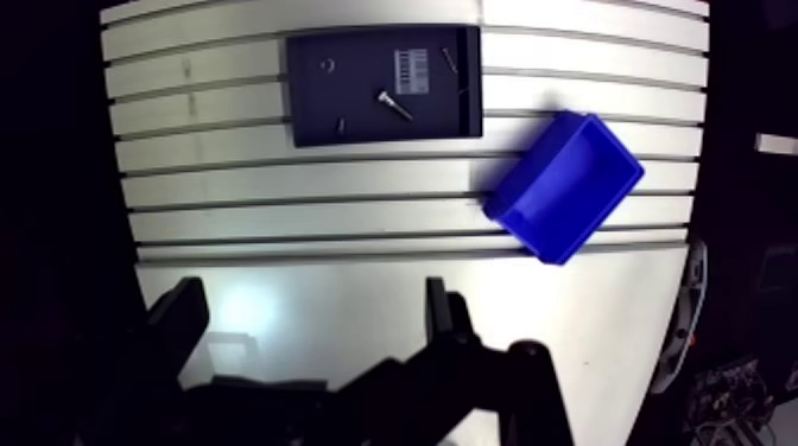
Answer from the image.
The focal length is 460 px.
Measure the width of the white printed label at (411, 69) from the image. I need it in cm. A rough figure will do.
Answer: 4 centimeters
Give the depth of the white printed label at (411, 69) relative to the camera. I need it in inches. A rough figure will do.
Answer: 19 inches
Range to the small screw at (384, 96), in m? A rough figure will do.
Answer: 0.48 meters
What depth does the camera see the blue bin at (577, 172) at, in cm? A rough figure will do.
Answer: 54 centimeters
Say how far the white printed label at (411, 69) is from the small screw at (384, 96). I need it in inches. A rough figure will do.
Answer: 2 inches
